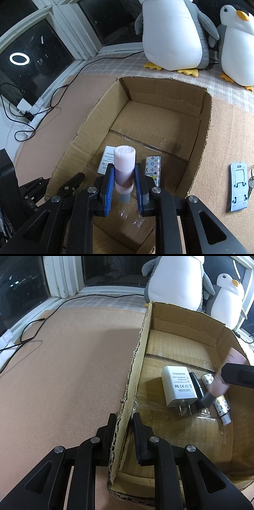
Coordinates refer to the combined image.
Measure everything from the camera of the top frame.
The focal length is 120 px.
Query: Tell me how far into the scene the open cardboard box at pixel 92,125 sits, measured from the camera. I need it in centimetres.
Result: 20.0
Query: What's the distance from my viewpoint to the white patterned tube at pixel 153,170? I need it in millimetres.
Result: 159
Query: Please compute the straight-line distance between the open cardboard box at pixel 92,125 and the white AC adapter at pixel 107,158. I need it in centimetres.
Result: 6.2
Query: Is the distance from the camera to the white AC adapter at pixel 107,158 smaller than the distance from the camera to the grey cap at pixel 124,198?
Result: No.
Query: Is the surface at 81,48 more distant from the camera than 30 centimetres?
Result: Yes.
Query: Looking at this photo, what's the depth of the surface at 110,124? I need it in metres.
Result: 0.235
